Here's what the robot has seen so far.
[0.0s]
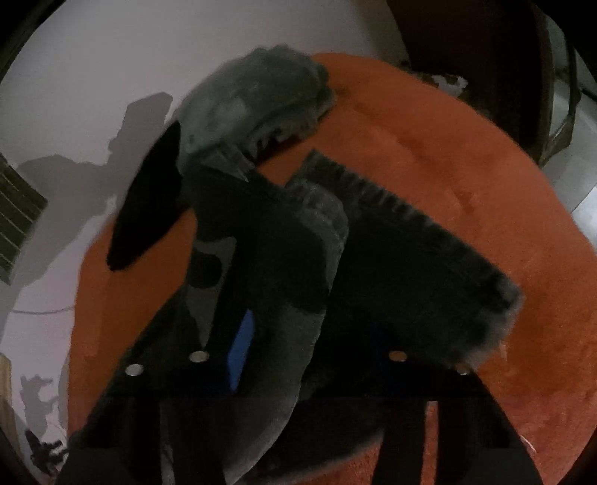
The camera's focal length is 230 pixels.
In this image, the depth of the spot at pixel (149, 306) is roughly twenty-nine centimetres.
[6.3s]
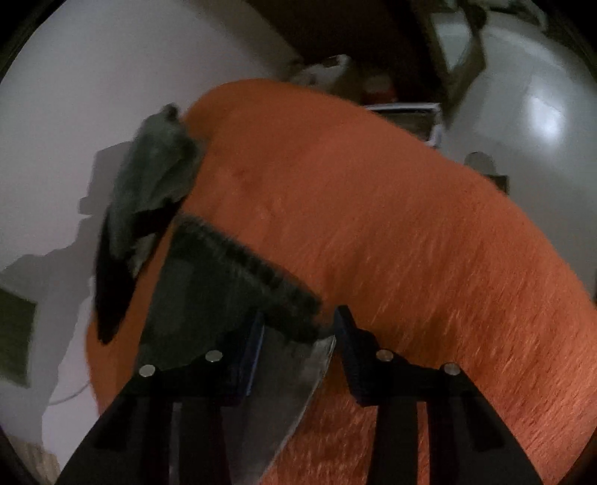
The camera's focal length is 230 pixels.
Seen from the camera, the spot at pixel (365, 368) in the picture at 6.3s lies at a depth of eight centimetres.
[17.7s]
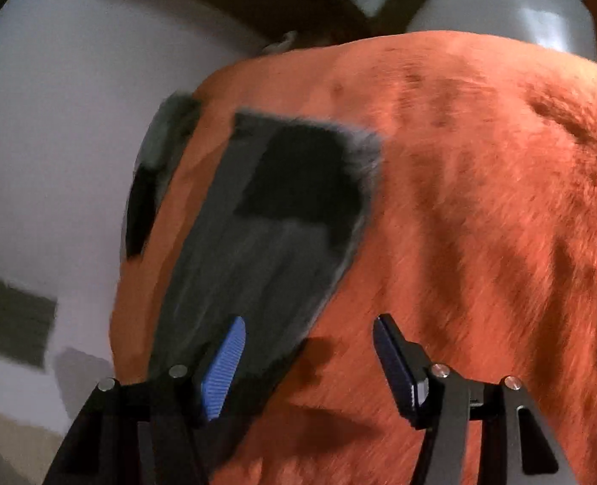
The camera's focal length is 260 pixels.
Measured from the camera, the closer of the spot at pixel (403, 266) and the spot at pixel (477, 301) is the spot at pixel (477, 301).
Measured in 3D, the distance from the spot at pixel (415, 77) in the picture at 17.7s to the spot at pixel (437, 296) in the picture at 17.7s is seventeen centimetres.
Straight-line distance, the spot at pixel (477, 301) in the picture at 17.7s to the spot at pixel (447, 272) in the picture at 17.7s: two centimetres.
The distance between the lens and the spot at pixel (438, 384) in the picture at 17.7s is six centimetres.
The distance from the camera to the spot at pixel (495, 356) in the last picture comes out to nine centimetres.
